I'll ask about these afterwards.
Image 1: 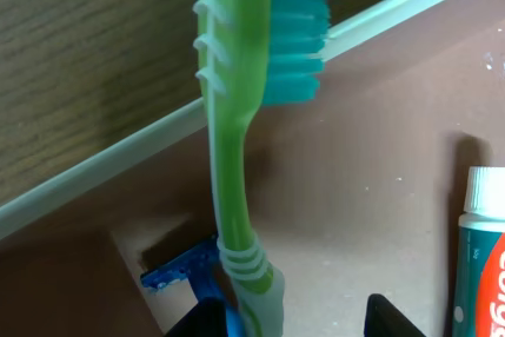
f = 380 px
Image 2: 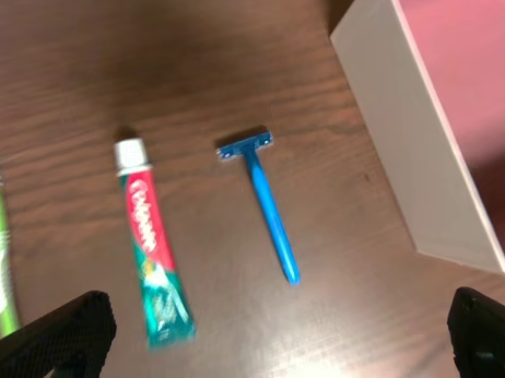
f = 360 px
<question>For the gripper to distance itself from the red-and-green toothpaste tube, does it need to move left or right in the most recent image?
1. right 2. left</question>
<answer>1.</answer>
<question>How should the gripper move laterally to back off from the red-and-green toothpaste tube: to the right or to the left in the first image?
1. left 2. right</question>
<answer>1.</answer>
